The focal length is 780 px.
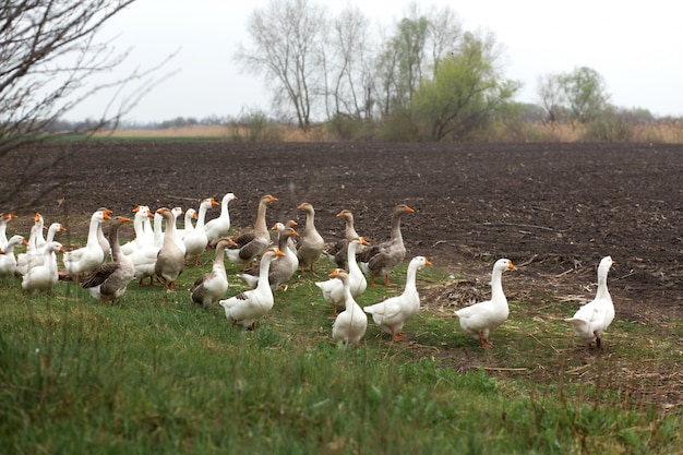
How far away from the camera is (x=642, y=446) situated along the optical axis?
16.4 ft

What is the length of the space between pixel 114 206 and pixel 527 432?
14255 mm

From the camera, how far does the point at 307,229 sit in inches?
462

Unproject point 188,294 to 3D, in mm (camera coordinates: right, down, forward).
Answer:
(-2038, 885, 10422)

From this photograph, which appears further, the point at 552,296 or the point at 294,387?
the point at 552,296

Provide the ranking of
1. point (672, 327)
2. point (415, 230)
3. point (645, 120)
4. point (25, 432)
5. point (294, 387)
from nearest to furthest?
point (25, 432), point (294, 387), point (672, 327), point (415, 230), point (645, 120)

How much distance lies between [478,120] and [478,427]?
58.0 m

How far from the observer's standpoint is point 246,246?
11.7 m

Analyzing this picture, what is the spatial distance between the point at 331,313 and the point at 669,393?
4273 mm

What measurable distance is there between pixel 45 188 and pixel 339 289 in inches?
190

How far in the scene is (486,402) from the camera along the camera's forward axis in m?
5.75

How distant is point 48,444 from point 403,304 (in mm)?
5078

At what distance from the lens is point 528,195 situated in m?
19.2

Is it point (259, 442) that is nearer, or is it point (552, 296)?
point (259, 442)

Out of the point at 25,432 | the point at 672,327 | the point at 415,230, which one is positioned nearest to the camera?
the point at 25,432

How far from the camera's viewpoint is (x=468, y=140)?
199 feet

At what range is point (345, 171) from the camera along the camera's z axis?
2622 centimetres

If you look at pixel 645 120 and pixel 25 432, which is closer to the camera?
pixel 25 432

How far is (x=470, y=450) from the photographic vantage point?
4.28 metres

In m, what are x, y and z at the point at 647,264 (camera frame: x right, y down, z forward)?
(4.46, 0.54, 11.43)

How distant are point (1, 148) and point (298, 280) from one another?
7.05m

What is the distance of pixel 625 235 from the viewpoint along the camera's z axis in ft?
44.9

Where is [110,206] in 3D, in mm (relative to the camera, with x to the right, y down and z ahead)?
(-5225, -469, 17750)
